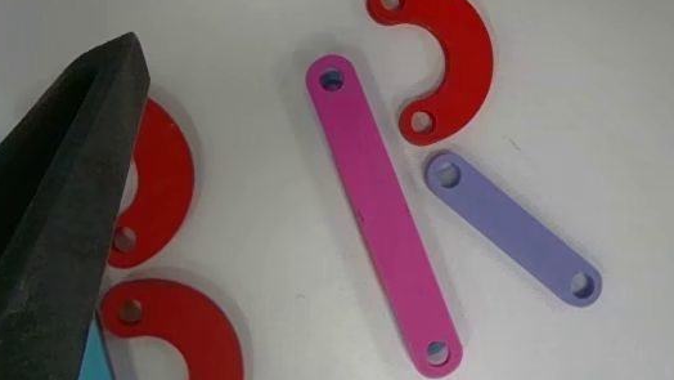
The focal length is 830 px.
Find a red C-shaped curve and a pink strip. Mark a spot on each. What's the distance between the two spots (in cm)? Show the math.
Red C-shaped curve: at (409, 1), depth: about 33.7 cm
Pink strip: at (369, 182), depth: about 32.0 cm
Difference across the image: about 7.3 cm
Depth difference = 33.7 - 32.0 = 1.7 cm
Total distance = sqrt(difference across the image^2 + depth difference^2) = sqrt(7.3^2 + 1.7^2) = 7.5 cm
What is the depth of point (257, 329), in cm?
31.7
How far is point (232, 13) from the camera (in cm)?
32.8
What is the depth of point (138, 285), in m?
0.306
